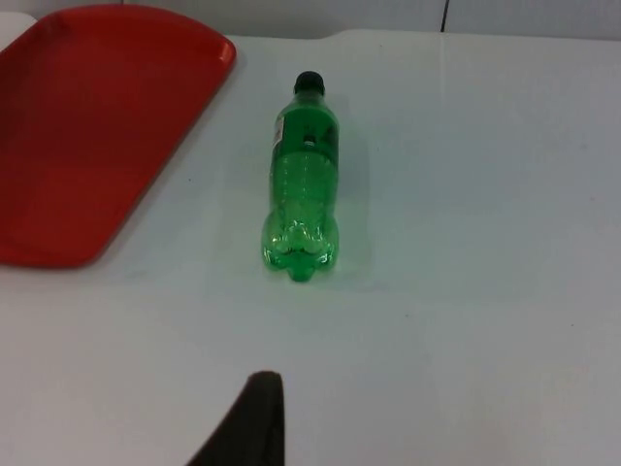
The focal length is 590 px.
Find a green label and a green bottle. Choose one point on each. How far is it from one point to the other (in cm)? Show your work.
Green label: pixel (307, 130), depth ≈ 51.4 cm
Green bottle: pixel (301, 232), depth ≈ 45.0 cm
Difference in the image plane ≈ 9.1 cm
Depth difference = 51.4 - 45.0 = 6.4 cm
Total distance = √(difference in the image plane² + depth difference²) = √(9.1² + 6.4²) = 11.1 cm
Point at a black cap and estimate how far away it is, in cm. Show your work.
Location: (309, 82)
Edges: (296, 82), (323, 83)
Span in pixels = √((323 - 296)² + (83 - 82)²) = 27 px
Physical span ≈ 2.7 cm
Depth = focal length · physical span / span in pixels = 590 · 2.7 / 27 = 59.0 cm
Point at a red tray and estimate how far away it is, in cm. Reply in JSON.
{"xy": [107, 84], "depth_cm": 65.6}
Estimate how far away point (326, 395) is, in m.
0.418
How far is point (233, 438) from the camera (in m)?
0.087
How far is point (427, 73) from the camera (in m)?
0.670
